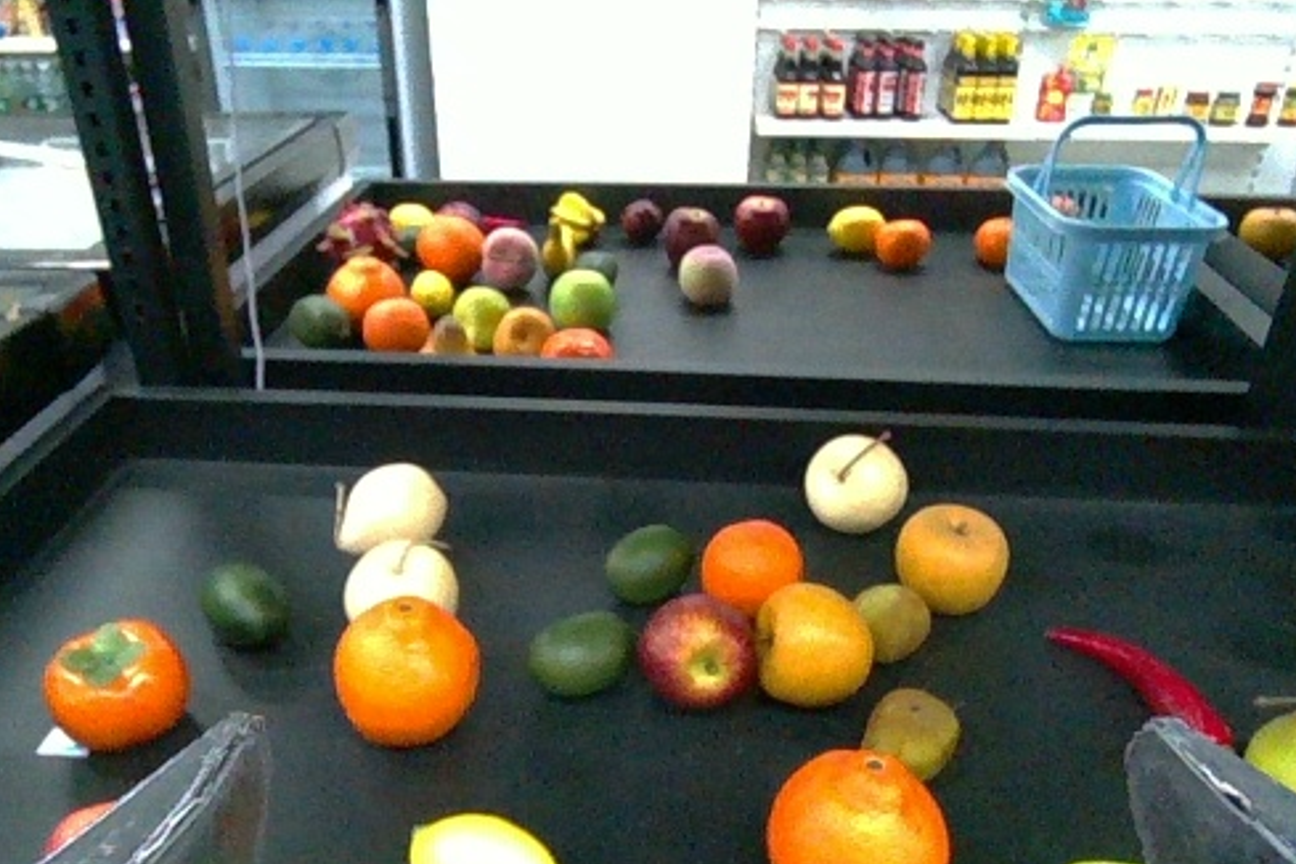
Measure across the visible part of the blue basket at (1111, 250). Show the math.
Physical span ≈ 27.7 cm
Edges: (1013, 229), (1225, 229)
Apparent span = 1225 − 1013 = 212 px
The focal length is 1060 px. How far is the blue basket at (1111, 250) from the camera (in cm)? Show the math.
Depth = focal length × physical span ÷ apparent span = 1060 × 27.7 ÷ 212 = 138.5 cm
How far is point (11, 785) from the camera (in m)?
0.687
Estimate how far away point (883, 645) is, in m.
0.777
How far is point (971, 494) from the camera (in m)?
1.013
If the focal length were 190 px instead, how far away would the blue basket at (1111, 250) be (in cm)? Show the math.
Depth = focal length × physical span ÷ apparent span = 190 × 27.7 ÷ 212 = 24.8 cm
